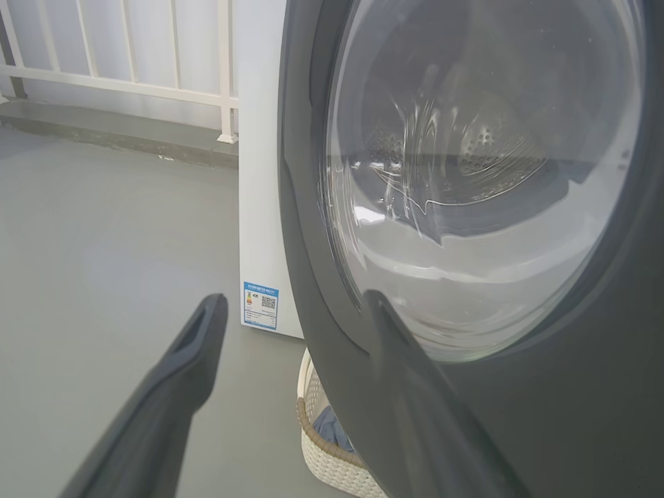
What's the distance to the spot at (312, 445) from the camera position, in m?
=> 0.407 meters
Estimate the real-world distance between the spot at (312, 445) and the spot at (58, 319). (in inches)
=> 21.3 inches
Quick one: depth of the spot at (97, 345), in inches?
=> 22.9 inches
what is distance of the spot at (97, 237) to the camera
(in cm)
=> 81.3 centimeters
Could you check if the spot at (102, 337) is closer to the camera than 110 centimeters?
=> yes
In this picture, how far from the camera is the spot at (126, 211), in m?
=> 0.926 meters
